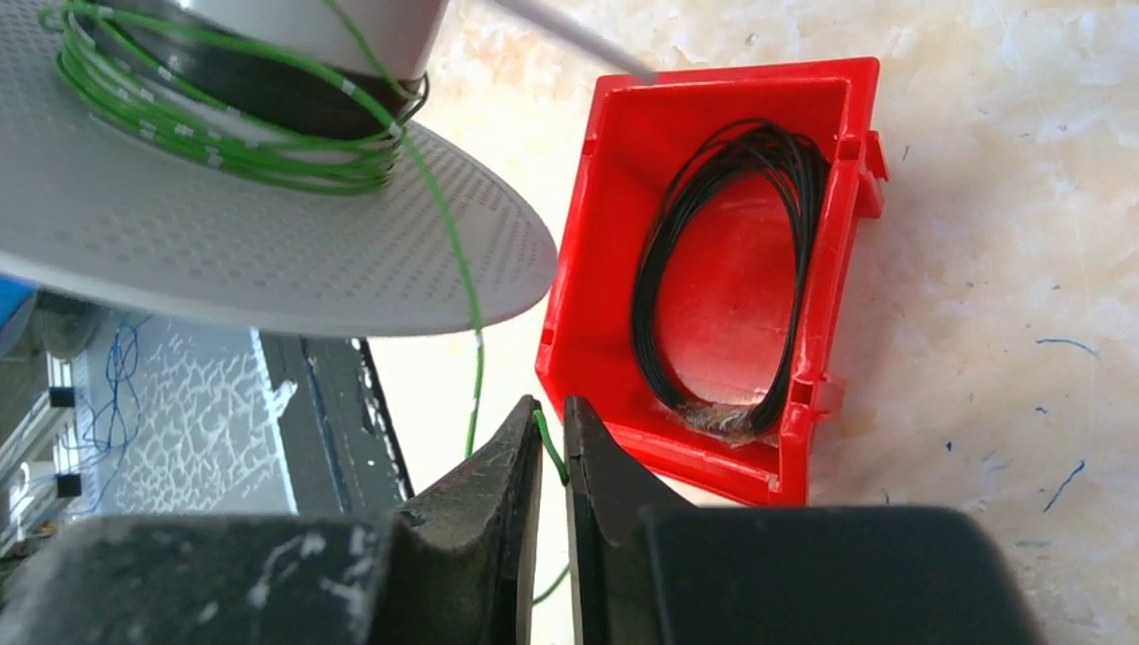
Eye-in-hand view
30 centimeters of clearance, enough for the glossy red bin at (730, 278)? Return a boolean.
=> true
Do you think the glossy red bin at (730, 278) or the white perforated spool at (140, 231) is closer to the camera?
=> Looks like the white perforated spool.
